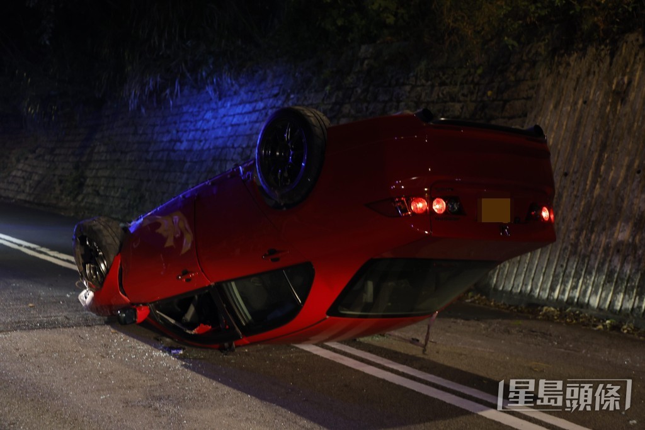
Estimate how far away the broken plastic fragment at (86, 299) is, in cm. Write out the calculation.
Edge pixels: (86, 289), (86, 310)
Physical size ≈ 18.7 cm
Size in the image = 310 − 289 = 21 px
Focal length ≈ 700 px
Depth = focal length × physical size ÷ size in the image = 700 × 18.7 ÷ 21 = 623.3 cm
